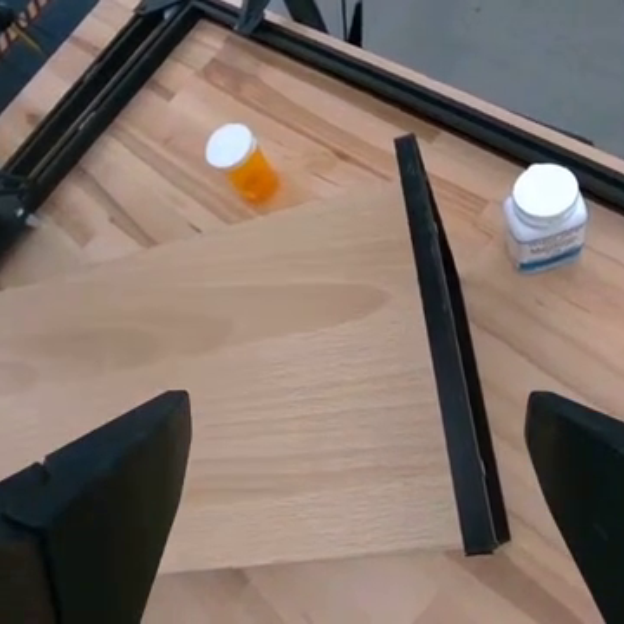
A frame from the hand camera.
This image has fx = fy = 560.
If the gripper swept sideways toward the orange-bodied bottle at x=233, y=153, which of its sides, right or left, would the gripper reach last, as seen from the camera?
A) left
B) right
A)
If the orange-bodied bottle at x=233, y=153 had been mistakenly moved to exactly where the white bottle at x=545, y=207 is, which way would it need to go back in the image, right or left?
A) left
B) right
A)
